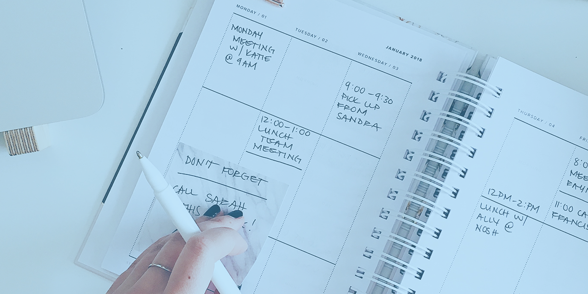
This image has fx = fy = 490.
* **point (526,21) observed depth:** 12 inches.
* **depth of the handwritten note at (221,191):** 12 inches.
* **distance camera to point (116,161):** 13 inches.
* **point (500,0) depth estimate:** 12 inches.
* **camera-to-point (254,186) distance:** 12 inches.
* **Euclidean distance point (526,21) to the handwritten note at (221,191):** 9 inches.
